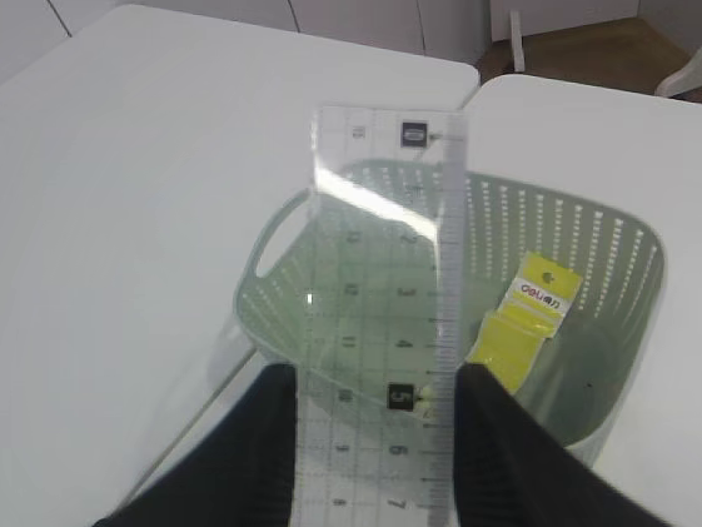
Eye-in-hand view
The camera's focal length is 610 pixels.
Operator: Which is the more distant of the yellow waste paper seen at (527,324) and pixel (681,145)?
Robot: pixel (681,145)
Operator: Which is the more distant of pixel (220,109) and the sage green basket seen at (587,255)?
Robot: pixel (220,109)
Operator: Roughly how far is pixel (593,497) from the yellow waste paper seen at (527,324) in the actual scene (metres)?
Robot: 0.317 m
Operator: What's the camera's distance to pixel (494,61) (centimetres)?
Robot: 185.6 cm
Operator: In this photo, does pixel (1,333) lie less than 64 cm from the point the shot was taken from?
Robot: yes
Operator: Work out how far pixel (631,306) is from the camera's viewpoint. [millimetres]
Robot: 346 mm
